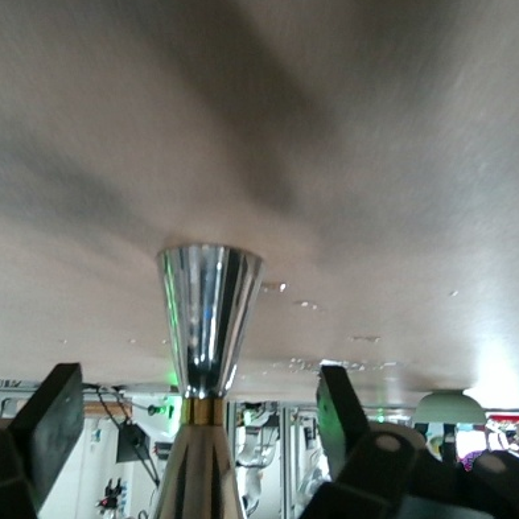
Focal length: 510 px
Vertical end effector aim correction toward the shiny metal pourer seen at (210, 280) (wrist cam): Up.
depth reading for the shiny metal pourer seen at (210, 280): 0.18 m.
